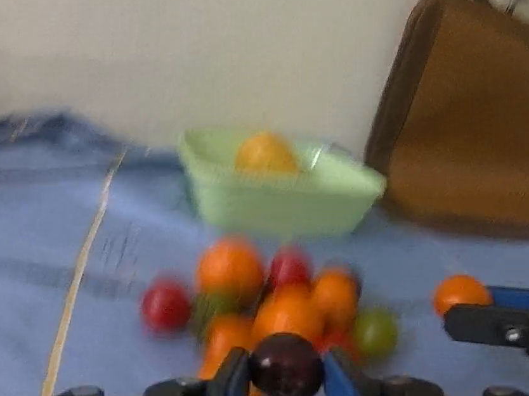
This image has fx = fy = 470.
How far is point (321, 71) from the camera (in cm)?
51.3
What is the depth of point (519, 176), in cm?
65.1
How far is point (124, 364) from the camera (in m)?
0.222
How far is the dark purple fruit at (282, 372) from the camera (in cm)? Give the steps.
Actual size ~ 2.1 cm
Edge pixels: (267, 394), (307, 340)
Size in pixels = sqrt((307 - 267)**2 + (394 - 340)**2) = 67 px
Depth = focal length * actual size / size in pixels = 470 * 2.1 / 67 = 14.7 cm
